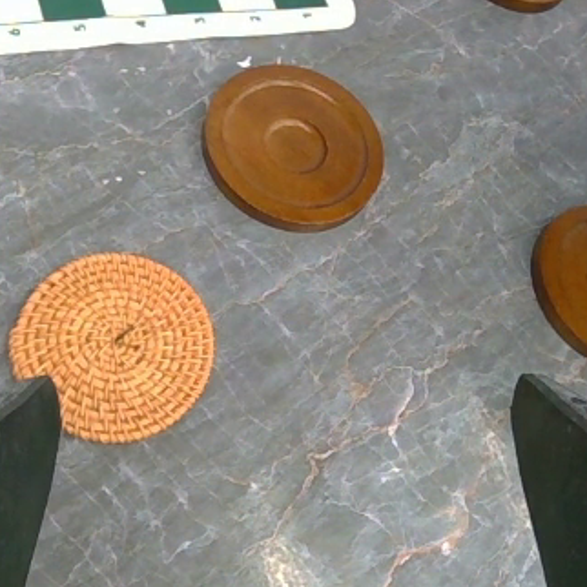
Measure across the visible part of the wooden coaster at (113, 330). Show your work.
Actual span ≈ 9.7 cm
Edges: (47, 277), (184, 413)
Apparent span = √((184 - 47)² + (413 - 277)²) = 193 px
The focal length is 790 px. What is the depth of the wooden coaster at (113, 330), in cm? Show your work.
Depth = focal length × actual span / apparent span = 790 × 9.7 / 193 = 39.7 cm
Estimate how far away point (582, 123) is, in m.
0.556
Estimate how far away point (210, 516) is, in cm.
37.6
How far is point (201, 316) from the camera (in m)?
0.409
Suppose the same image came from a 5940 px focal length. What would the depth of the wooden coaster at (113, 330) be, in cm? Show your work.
Depth = focal length × actual span / apparent span = 5940 × 9.7 / 193 = 298.5 cm
